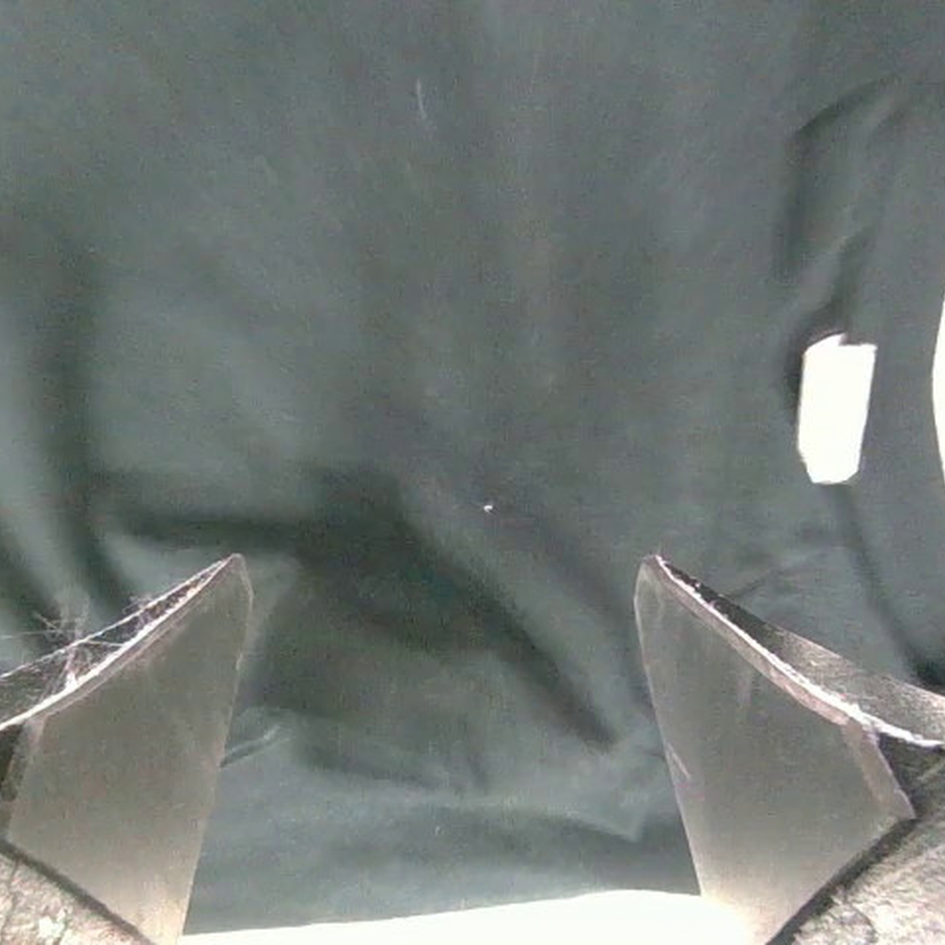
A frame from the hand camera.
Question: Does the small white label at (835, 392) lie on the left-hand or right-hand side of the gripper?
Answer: Going by the photo, right.

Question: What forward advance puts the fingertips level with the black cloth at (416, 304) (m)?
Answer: The black cloth at (416, 304) is 0.060 metres ahead.

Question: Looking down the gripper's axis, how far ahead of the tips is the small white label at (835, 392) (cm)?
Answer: The small white label at (835, 392) is 4.8 centimetres ahead.

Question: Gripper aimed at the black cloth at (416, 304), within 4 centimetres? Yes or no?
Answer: yes

